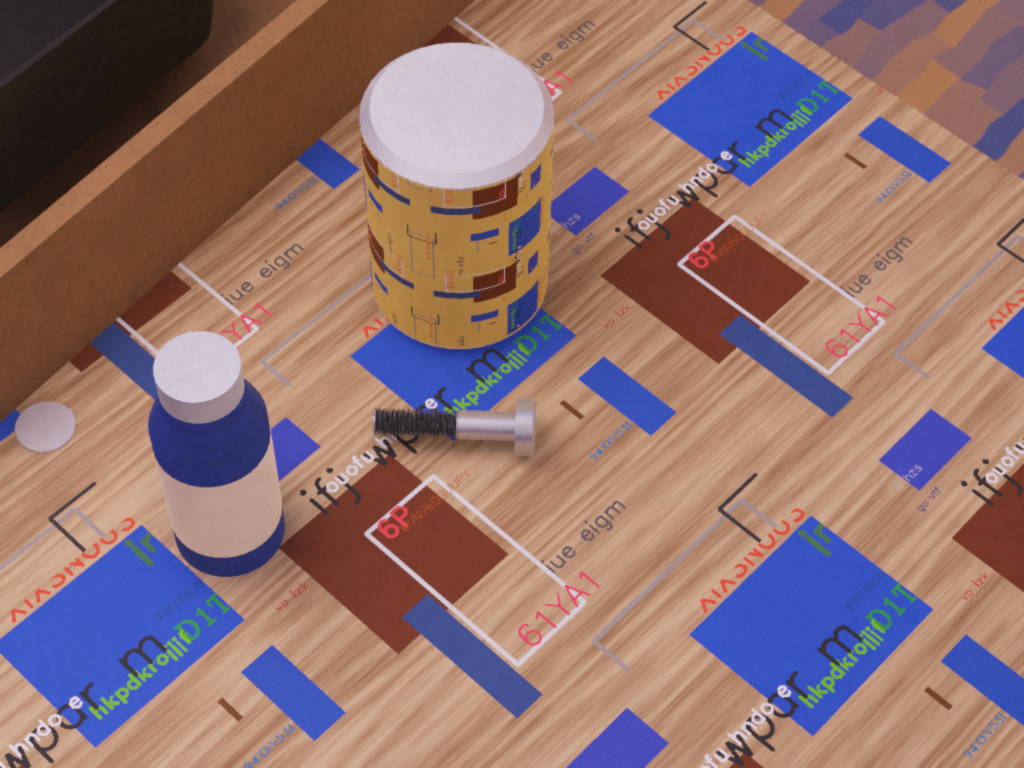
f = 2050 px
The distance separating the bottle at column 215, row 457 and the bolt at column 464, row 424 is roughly 4.8in.
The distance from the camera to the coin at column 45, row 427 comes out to 32.2in.
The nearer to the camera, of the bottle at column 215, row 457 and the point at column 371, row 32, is the bottle at column 215, row 457.
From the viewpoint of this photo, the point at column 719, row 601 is 30.7in away.
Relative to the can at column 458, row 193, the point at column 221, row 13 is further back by 7.5in.
